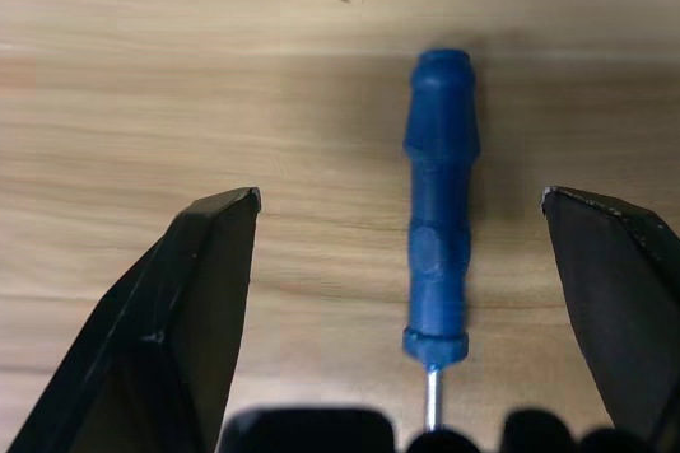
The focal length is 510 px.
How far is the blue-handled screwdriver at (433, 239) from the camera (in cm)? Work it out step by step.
True span ~ 1.7 cm
Opposite edges: (409, 239), (470, 239)
Apparent span = 470 - 409 = 61 px
Distance = focal length * true span / apparent span = 510 * 1.7 / 61 = 14.2 cm
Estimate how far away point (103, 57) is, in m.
0.168
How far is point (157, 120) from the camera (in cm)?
16.4
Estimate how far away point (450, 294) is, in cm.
13.7
